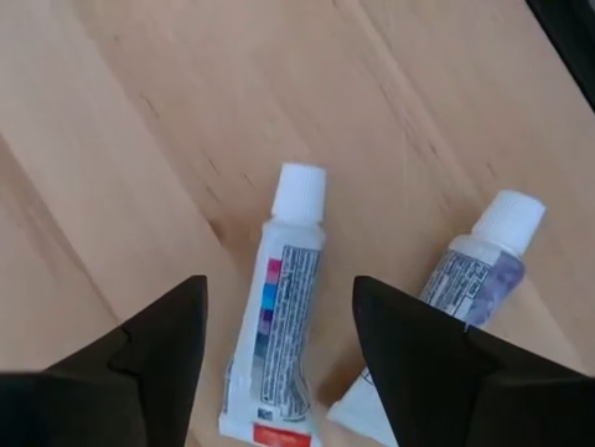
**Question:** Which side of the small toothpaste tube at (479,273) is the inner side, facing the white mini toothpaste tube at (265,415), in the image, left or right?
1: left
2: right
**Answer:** 1

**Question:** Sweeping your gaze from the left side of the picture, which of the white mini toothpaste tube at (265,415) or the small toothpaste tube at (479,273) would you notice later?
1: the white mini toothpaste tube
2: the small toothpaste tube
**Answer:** 2

